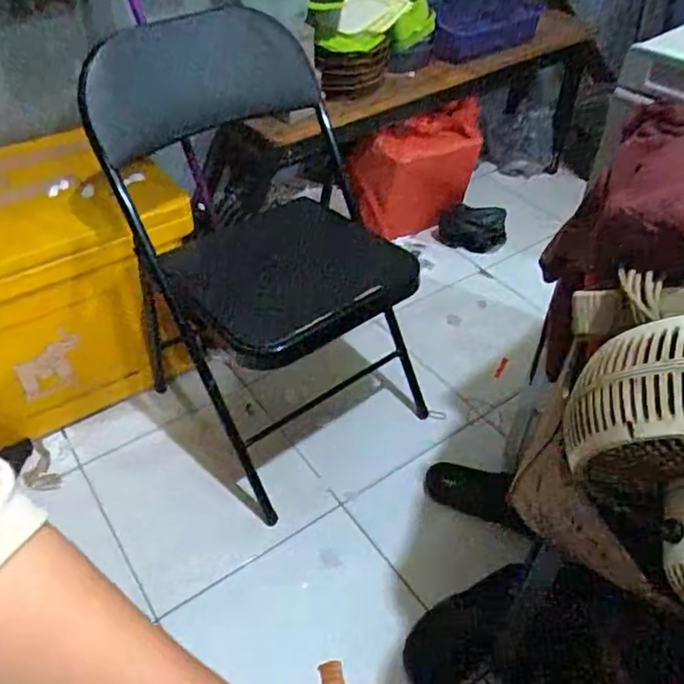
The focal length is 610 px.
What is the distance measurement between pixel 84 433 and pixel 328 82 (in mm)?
1022

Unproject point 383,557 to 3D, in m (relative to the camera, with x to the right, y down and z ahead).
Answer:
(0.079, 0.415, 1.175)

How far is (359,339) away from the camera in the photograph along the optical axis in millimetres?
1717

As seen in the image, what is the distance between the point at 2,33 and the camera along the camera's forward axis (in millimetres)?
1261

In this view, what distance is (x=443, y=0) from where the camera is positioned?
168.6 cm

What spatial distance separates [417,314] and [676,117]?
1072 millimetres

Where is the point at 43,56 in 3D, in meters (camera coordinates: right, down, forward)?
(-0.619, -0.593, 1.290)

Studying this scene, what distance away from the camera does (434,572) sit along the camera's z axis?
117.5cm

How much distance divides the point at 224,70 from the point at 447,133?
0.76 meters

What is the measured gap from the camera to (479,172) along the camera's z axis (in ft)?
7.64

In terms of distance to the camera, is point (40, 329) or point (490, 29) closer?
point (40, 329)

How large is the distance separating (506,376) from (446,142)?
0.68 meters

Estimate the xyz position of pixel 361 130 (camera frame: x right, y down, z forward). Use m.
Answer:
(0.054, -0.571, 1.669)

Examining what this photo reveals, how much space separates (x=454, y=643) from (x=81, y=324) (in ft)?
3.19

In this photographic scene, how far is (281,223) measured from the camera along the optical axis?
1.27 meters

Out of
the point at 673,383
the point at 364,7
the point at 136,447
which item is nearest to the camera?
the point at 673,383

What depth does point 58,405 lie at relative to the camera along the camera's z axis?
1.36 meters

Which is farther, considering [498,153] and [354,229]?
[498,153]

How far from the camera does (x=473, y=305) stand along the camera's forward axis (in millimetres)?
1716

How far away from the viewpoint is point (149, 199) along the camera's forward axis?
133.7cm

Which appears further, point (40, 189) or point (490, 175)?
point (490, 175)

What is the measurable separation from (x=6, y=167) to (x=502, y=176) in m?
1.67

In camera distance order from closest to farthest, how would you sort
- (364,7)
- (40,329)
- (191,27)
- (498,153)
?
(191,27) → (40,329) → (364,7) → (498,153)
